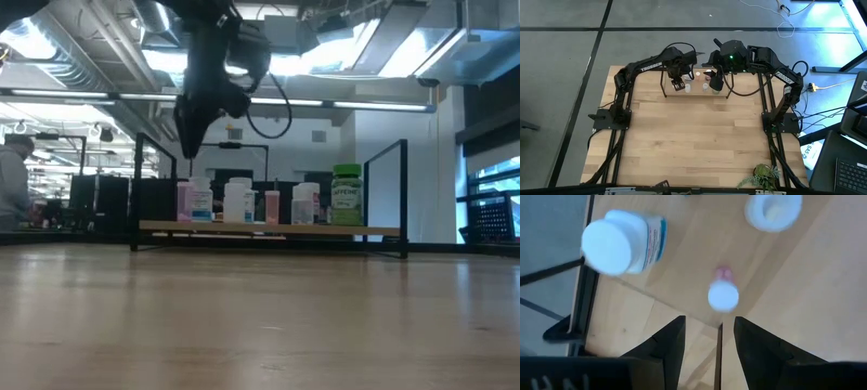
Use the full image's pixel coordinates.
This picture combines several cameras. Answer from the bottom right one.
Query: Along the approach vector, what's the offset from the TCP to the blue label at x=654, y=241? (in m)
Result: Around 0.075 metres
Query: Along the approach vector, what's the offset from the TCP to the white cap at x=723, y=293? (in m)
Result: Around 0.043 metres
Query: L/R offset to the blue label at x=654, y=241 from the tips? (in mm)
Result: Left 49 millimetres
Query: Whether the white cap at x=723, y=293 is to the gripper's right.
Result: Yep
